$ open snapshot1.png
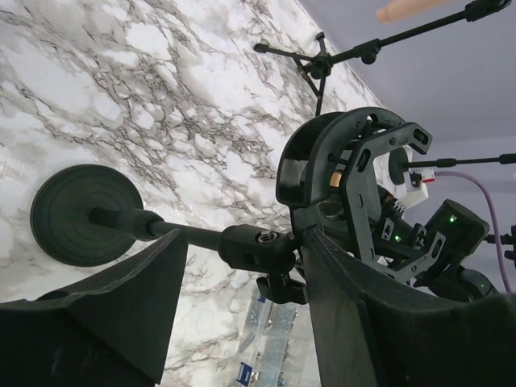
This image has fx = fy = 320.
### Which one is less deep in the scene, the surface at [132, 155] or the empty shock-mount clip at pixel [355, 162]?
Weighing the surface at [132, 155] against the empty shock-mount clip at pixel [355, 162] for camera distance, the nearer is the empty shock-mount clip at pixel [355, 162].

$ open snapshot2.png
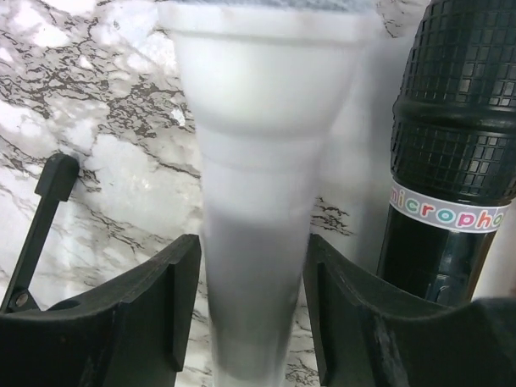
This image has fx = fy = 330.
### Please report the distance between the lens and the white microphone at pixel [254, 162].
Measured from the camera, the white microphone at pixel [254, 162] is 12.5cm away.

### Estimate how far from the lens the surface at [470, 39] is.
The surface at [470, 39] is at a depth of 8.8cm.

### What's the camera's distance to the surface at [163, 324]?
The distance between the lens and the surface at [163, 324] is 9.7cm.

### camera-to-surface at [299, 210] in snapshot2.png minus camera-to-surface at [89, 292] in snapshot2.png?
Relative to the camera, the surface at [299, 210] in snapshot2.png is deeper than the surface at [89, 292] in snapshot2.png by 5.2cm.

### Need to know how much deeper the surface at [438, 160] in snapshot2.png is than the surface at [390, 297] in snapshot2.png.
The additional distance from the camera to the surface at [438, 160] in snapshot2.png, beyond the surface at [390, 297] in snapshot2.png, is 2.4cm.

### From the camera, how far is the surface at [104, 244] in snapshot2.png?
The surface at [104, 244] in snapshot2.png has a depth from the camera of 17.5cm.

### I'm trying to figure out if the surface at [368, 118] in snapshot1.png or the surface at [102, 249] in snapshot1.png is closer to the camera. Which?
Of the surface at [368, 118] in snapshot1.png and the surface at [102, 249] in snapshot1.png, the one in front from the camera's view is the surface at [368, 118] in snapshot1.png.

